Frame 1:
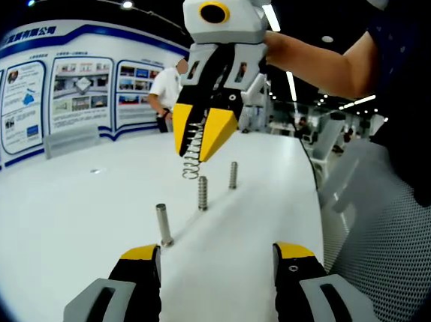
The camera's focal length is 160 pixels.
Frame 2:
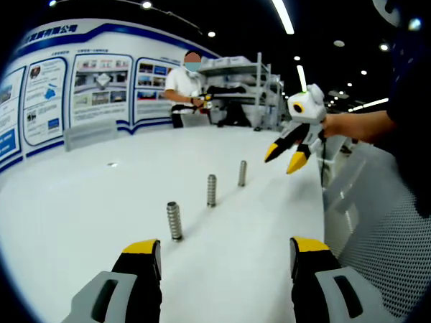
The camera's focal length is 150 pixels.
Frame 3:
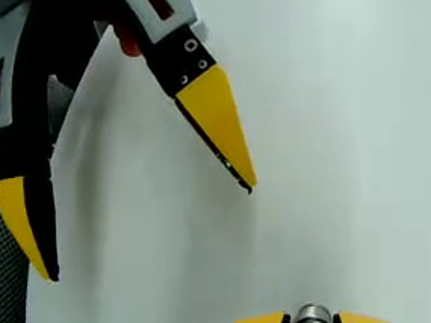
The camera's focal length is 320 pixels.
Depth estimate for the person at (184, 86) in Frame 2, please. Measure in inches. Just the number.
56.2
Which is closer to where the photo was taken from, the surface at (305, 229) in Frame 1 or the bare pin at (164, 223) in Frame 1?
bare pin at (164, 223) in Frame 1
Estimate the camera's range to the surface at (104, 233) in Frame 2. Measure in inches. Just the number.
6.5
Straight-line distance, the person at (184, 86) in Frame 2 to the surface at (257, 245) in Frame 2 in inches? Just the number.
62.5
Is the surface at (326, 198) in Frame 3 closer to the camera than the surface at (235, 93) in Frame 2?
Yes
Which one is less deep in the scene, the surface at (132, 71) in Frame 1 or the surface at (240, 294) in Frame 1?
surface at (240, 294) in Frame 1
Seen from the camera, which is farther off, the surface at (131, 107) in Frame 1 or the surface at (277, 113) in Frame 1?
surface at (277, 113) in Frame 1
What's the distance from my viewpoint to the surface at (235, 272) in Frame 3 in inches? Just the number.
6.2
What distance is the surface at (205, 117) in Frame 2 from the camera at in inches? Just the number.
64.8
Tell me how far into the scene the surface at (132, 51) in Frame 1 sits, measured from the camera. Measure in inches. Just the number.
69.9
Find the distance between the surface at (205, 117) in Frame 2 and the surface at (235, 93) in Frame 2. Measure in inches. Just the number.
35.7
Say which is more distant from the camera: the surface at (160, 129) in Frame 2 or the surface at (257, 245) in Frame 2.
surface at (160, 129) in Frame 2
